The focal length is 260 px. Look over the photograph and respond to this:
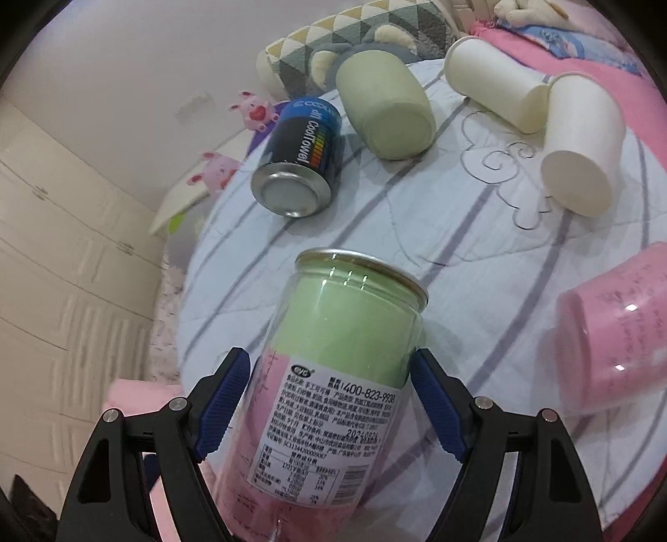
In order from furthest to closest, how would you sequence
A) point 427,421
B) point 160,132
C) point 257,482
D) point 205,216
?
point 160,132 > point 205,216 > point 427,421 > point 257,482

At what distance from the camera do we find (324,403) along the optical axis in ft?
0.28

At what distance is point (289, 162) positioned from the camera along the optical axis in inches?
6.29

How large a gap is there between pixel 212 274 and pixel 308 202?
0.414 feet

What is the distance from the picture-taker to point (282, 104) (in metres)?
0.74

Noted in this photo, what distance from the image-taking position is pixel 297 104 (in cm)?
19.1

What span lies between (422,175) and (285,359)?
0.519 feet

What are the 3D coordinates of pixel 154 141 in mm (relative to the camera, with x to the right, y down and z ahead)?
(-989, -816, 1026)

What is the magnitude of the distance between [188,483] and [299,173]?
0.18m

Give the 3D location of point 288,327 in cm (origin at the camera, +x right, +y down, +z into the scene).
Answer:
(-1.6, 1.6, 9.8)

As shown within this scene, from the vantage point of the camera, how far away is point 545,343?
9.3 cm

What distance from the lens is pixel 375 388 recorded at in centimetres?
9.0

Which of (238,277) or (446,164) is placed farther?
(238,277)

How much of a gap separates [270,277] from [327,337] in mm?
118

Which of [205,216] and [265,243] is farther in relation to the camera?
[205,216]

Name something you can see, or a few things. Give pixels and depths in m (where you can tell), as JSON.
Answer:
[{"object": "blue can", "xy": [300, 163], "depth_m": 0.161}, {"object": "pink cup", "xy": [617, 325]}, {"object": "green cup", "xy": [384, 109], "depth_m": 0.146}, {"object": "round striped table", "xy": [480, 259], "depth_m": 0.128}, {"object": "pink label", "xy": [334, 375], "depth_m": 0.087}]

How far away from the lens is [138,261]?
1.40 metres

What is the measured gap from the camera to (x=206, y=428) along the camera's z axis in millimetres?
66
